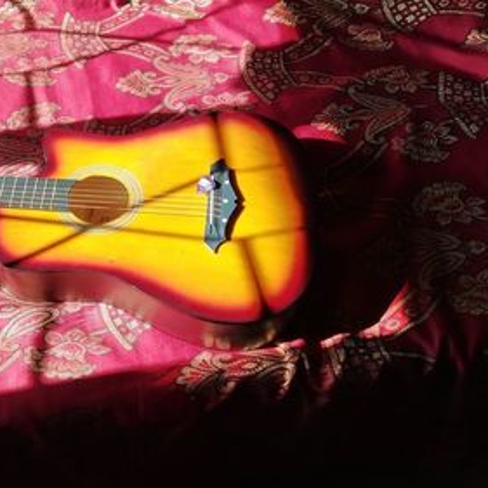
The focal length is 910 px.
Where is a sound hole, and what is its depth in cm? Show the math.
Position in the image: (98, 200)
Opposite edges: (70, 200), (127, 198)
Apparent size = √((127 − 70)² + (200 − 198)²) = 57 px
Physical size ≈ 8.9 cm
Distance from the camera = focal length × physical size ÷ apparent size = 910 × 8.9 ÷ 57 = 142.1 cm
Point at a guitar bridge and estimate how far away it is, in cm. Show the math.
Position in the image: (219, 204)
Opposite edges: (216, 250), (219, 160)
Apparent size = √((219 − 216)² + (250 − 160)²) = 90 px
Physical size ≈ 13.7 cm
Distance from the camera = focal length × physical size ÷ apparent size = 910 × 13.7 ÷ 90 = 138.5 cm
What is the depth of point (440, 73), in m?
1.586
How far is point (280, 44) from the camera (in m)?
1.673
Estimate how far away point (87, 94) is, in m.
1.641
